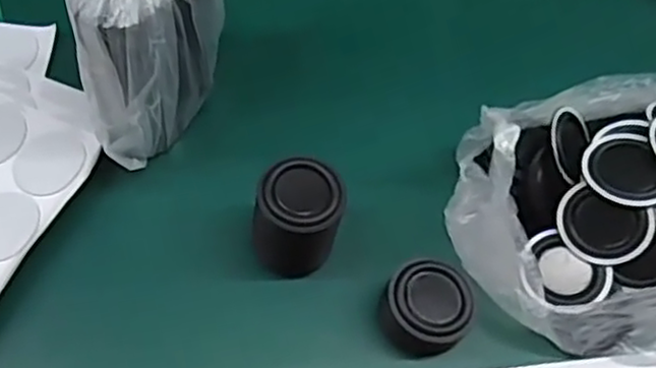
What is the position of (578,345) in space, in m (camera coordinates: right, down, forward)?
(0.110, 0.072, 0.346)

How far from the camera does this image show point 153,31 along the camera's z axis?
0.294 metres

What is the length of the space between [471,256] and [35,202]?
8.44 inches

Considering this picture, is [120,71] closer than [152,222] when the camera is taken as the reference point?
Yes

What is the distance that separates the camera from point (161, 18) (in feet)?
0.966

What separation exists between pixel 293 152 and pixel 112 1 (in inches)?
6.21

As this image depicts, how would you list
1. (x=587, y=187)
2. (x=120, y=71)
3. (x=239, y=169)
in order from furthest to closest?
(x=239, y=169) → (x=587, y=187) → (x=120, y=71)

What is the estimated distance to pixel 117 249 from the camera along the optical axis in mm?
348

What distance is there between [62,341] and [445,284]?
180 millimetres

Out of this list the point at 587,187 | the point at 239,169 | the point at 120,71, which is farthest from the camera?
the point at 239,169

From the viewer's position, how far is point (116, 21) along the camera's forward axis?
0.935ft

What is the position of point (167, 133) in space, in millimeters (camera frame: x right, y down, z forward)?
(-84, -26, 362)

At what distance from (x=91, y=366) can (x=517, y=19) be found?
330 mm

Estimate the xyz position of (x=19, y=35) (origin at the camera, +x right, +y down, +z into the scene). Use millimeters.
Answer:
(-187, -91, 402)

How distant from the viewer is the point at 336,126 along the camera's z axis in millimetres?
432

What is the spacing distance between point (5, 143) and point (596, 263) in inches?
11.91

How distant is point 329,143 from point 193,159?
0.275ft

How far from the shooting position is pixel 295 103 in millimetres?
427

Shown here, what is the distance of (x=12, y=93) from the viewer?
37.9cm

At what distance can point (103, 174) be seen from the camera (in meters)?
0.358

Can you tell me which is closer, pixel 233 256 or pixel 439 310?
pixel 439 310

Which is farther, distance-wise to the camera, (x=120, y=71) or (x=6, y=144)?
(x=6, y=144)

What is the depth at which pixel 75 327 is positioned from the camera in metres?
0.327
